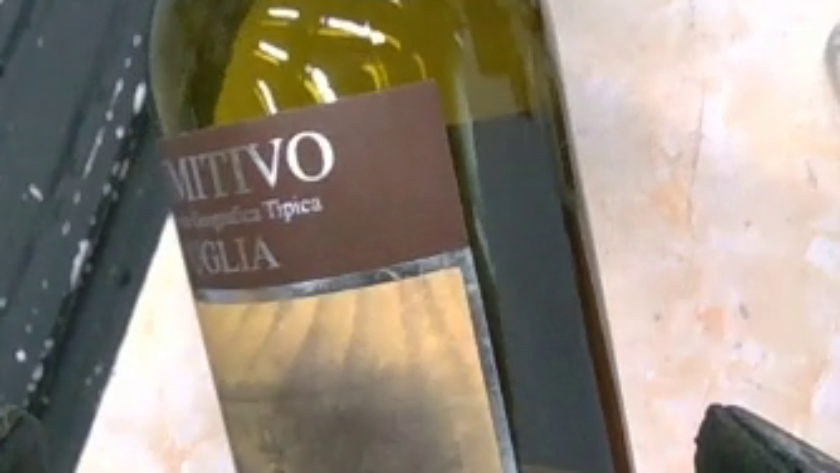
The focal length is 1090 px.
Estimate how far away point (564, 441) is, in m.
0.18
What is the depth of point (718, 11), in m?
0.43
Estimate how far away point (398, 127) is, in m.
0.17
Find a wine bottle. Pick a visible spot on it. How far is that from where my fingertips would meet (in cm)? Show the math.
Where the fingertips would meet: pixel (371, 437), depth ≈ 14.9 cm
Wine bottle: pixel (350, 51), depth ≈ 17.0 cm
Forward = object depth − fingertip depth = 17.0 − 14.9 = 2.1 cm
Right of the fingertips ≈ -0.4 cm
Down from the fingertips ≈ -5.7 cm
Total distance = √(forward² + right² + down²) = √(2.1² + (-0.4)² + (-5.7)²) = 6.1 cm
